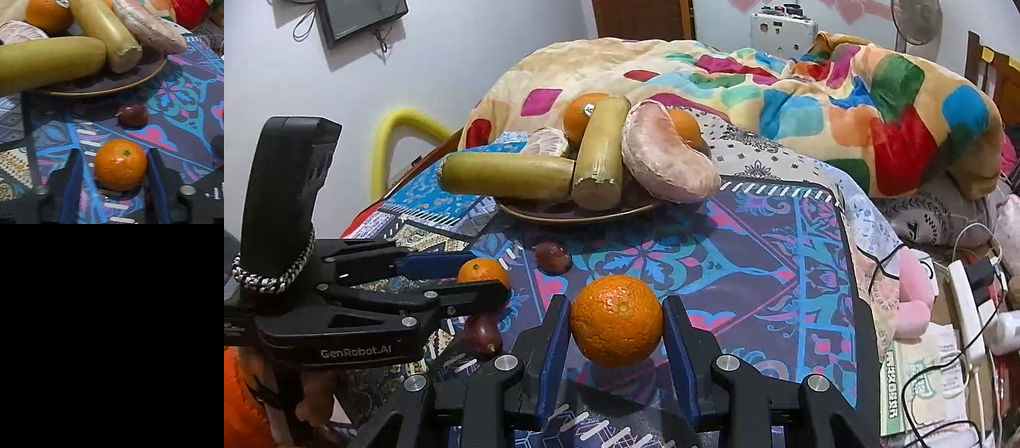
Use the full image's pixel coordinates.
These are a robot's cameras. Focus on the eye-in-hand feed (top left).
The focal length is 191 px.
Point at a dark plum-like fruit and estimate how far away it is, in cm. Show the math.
Position in the image: (133, 115)
Opposite edges: (117, 118), (148, 115)
Size in the image = √((148 − 117)² + (118 − 115)²) = 31 px
Physical size ≈ 2.5 cm
Depth = focal length × physical size / size in the image = 191 × 2.5 / 31 = 15.4 cm
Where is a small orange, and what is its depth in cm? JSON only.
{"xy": [121, 169], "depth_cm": 10.2}
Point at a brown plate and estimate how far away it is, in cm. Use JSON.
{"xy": [145, 79], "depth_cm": 15.6}
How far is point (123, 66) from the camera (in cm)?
16.9
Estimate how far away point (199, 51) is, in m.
0.252
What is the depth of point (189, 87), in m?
0.197
